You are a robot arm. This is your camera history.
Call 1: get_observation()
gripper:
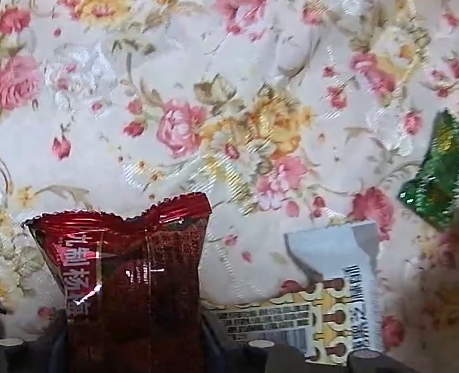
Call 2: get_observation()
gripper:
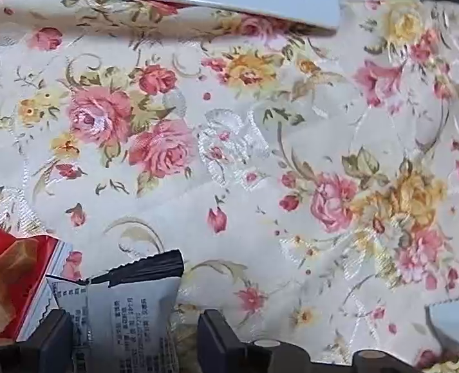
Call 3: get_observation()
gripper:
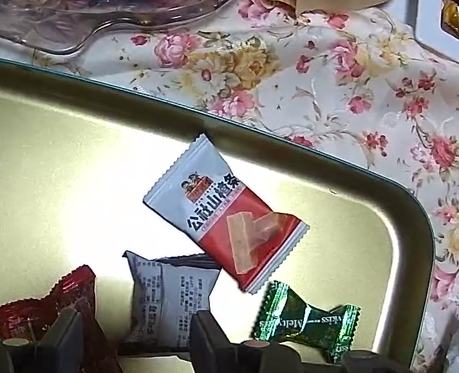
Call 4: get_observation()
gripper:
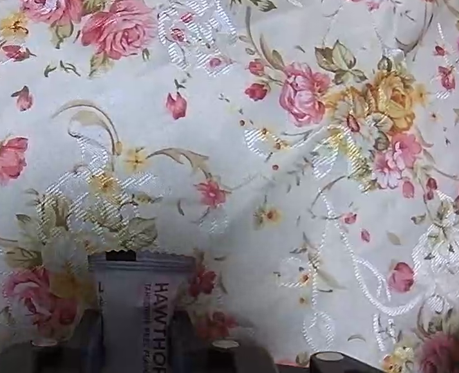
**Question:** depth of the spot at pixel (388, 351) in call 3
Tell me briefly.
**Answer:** It's roughly 0.258 m from the lens.

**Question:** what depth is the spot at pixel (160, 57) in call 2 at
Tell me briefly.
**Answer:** 0.208 m from the camera.

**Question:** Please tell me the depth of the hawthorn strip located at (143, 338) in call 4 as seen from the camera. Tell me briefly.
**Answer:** Around 0.133 m.

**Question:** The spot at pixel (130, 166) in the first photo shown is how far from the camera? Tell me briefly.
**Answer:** About 0.192 m.

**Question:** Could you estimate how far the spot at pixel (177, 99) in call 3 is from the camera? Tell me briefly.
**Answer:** It's roughly 0.264 m from the lens.

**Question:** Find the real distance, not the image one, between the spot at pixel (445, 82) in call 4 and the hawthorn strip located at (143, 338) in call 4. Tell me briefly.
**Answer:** My estimate is 0.172 m.

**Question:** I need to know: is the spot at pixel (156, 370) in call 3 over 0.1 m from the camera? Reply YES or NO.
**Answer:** YES

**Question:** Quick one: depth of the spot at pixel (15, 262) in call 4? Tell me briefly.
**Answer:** About 0.154 m.

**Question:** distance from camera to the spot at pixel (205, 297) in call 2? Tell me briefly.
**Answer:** I'd say 0.181 m.

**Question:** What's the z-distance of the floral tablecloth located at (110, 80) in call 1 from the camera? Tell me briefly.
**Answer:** Estimated at 0.198 m.

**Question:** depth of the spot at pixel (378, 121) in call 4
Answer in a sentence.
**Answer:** The spot at pixel (378, 121) in call 4 sits about 0.195 m away.

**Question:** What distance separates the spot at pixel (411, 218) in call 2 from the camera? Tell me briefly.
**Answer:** Somewhere near 0.207 m.

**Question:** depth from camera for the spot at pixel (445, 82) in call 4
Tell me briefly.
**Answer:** Depth: 0.204 m.

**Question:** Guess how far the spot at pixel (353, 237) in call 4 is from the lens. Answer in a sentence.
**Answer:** The camera is 0.185 m from the spot at pixel (353, 237) in call 4.

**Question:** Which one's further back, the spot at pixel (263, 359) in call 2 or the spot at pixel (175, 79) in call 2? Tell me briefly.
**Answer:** The spot at pixel (175, 79) in call 2.

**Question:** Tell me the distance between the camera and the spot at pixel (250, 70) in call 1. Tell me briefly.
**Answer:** The depth is 0.212 m.

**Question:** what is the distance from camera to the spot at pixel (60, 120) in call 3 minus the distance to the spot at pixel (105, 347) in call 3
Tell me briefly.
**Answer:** 0.037 m more distance.

